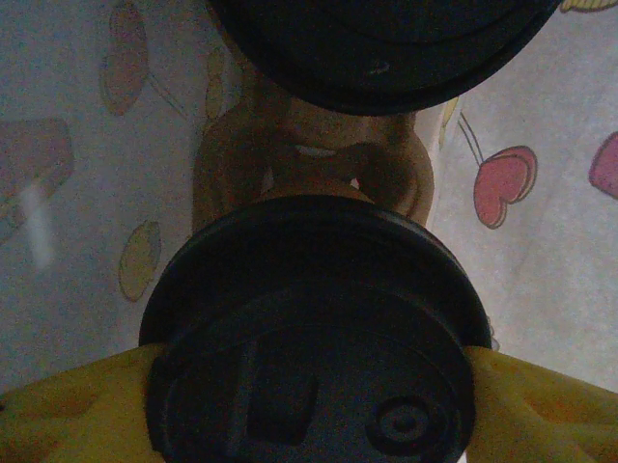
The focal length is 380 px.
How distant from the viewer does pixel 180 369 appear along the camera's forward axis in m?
0.06

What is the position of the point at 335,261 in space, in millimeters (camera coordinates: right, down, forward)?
(5, 6, 69)

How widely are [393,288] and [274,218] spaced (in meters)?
0.03

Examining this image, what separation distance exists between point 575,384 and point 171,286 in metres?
0.08

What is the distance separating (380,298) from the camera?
2.46 inches

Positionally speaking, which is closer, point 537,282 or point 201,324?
point 201,324

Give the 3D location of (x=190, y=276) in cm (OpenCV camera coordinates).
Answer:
(-2.4, 0.9, 7.8)

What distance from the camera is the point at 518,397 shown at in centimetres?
6.5

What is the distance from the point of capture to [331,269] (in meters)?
0.07

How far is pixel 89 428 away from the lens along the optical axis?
5.7 centimetres

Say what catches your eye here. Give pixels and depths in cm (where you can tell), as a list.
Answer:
- black-lidded takeout coffee cup (309,328): 6.1 cm
- tan pulp carrier (309,159)

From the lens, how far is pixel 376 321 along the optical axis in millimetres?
61

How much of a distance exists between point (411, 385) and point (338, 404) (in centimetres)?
1.4

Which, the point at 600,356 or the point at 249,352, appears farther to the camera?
the point at 600,356

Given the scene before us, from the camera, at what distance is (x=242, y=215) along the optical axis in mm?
75

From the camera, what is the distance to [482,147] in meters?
0.20

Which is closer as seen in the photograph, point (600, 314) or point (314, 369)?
point (314, 369)

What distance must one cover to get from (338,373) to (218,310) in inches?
0.92
